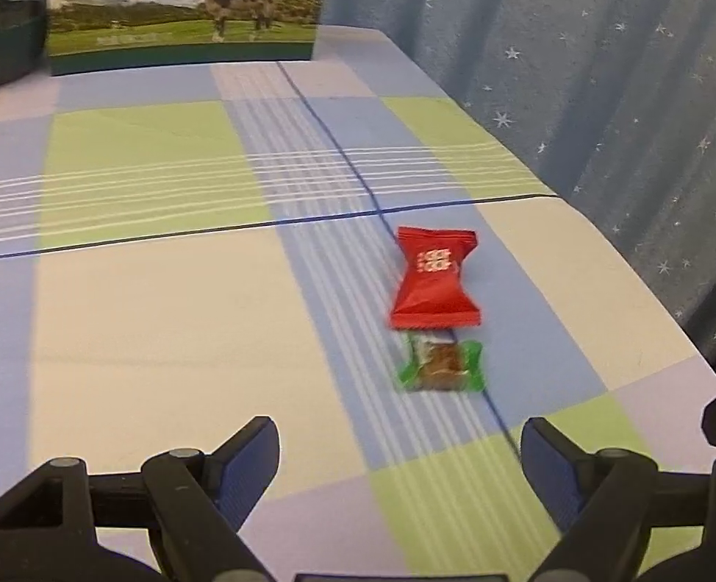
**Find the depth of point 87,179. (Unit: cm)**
33.8 cm.

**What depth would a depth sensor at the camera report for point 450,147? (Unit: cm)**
45.2 cm.

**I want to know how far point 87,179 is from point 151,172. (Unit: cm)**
4.5 cm.

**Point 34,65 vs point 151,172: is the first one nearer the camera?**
No.

